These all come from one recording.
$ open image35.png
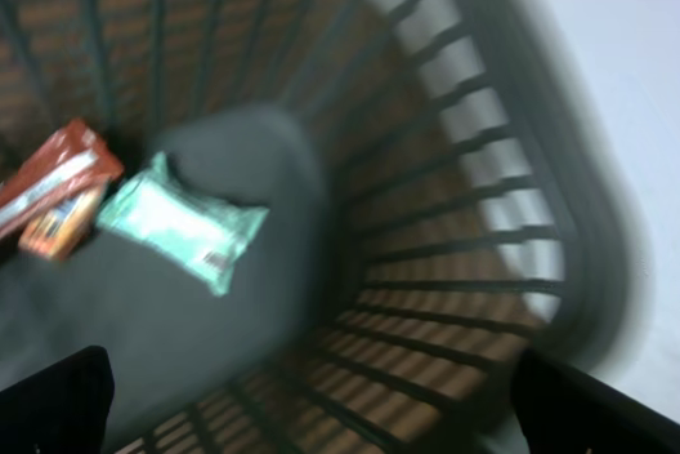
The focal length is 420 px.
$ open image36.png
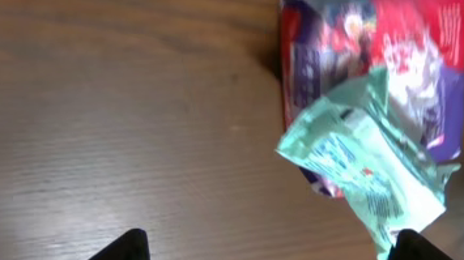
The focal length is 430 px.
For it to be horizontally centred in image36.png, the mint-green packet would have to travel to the left.
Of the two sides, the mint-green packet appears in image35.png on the left.
